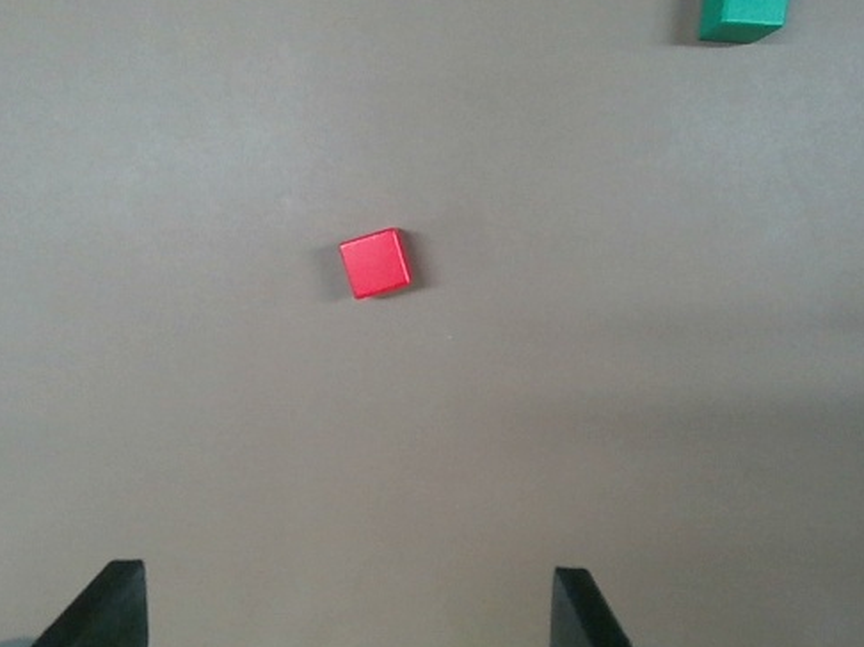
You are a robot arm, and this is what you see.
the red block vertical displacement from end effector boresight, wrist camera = Up by 92mm.
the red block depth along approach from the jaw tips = 429mm.
